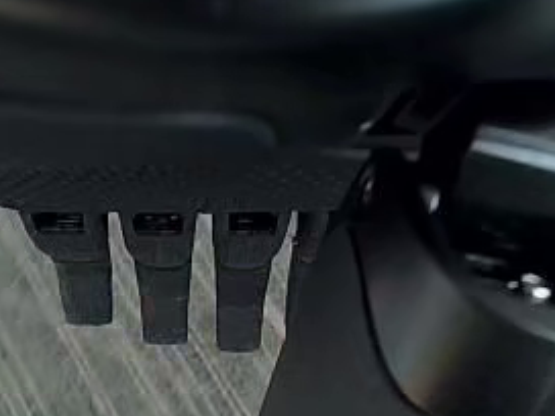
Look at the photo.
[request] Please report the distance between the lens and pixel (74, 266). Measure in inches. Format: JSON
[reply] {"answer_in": 5.7}
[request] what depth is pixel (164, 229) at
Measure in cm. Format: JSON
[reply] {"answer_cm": 11.9}
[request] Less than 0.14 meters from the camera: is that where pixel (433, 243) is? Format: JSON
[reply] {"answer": true}
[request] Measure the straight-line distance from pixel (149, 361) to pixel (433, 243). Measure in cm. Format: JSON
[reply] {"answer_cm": 47.1}
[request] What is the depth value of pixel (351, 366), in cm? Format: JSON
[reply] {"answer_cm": 5.8}
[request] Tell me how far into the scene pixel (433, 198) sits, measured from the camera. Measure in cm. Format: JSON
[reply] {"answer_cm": 5.8}
